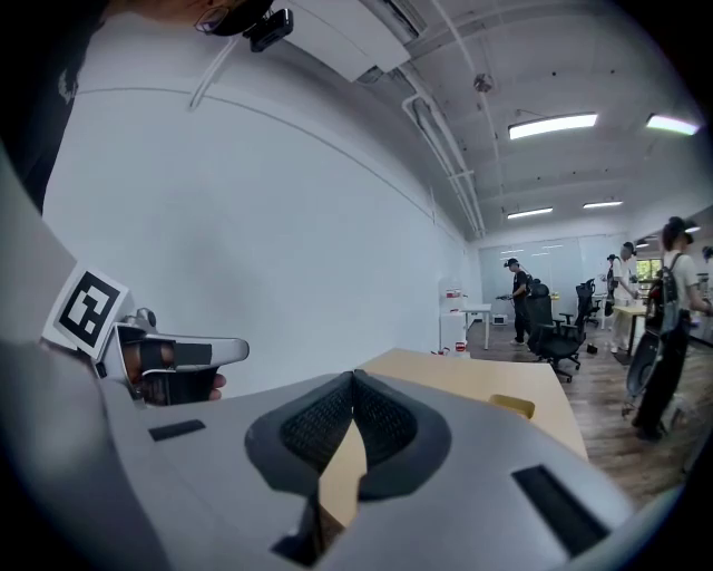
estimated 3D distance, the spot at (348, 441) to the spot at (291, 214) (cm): 87
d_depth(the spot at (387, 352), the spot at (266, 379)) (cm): 53
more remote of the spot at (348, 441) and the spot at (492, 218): spot at (492, 218)
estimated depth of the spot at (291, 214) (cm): 70
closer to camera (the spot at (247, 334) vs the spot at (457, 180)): spot at (247, 334)
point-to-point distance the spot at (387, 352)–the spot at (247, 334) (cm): 86
